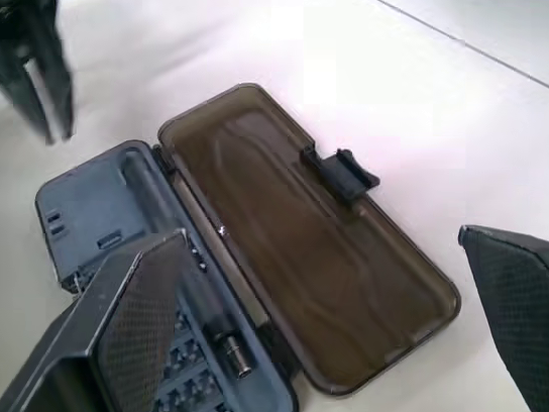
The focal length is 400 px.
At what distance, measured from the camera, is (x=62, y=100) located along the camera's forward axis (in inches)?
7.78

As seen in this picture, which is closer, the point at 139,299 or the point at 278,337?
the point at 139,299

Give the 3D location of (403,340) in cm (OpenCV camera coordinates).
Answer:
(5.9, 6.2, 18.0)

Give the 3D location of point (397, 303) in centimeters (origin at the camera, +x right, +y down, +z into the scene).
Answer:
(5.9, 4.7, 19.1)

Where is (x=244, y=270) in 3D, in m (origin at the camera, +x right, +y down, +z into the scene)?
(-0.016, 0.035, 0.214)

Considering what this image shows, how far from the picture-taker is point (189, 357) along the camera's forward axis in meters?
0.18

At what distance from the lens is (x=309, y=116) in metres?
0.28

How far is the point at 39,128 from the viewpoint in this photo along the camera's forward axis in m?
0.19

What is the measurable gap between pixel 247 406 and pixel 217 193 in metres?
0.12

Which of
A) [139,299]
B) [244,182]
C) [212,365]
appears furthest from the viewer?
[244,182]

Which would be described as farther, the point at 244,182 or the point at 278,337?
the point at 244,182

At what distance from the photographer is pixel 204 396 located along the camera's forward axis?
17.2 centimetres

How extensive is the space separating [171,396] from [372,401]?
8.9 cm

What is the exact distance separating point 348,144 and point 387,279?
0.10 m

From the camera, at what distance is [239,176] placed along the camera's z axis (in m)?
0.25

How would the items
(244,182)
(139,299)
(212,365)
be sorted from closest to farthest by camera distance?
(139,299) < (212,365) < (244,182)

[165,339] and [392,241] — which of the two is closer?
[165,339]

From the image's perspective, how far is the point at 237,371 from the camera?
0.17 meters

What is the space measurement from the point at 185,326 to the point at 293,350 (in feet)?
0.17

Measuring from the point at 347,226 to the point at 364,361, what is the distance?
7.2cm

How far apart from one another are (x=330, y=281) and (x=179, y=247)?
12.4cm

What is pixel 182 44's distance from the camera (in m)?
0.35

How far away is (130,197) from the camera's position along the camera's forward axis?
24.1cm
